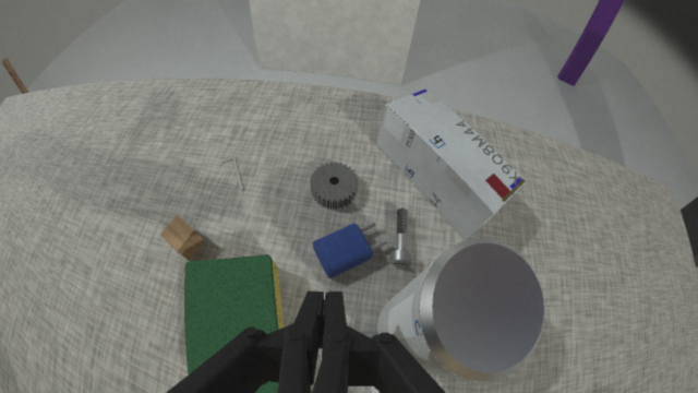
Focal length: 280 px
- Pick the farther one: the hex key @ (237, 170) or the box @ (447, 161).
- The hex key
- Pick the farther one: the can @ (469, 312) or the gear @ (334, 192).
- The gear
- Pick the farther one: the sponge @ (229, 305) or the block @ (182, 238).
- The block
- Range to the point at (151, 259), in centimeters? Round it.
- Approximately 22 cm
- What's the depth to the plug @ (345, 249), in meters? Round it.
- Approximately 0.22 m
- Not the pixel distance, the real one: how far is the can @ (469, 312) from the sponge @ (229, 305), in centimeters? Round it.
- Approximately 16 cm
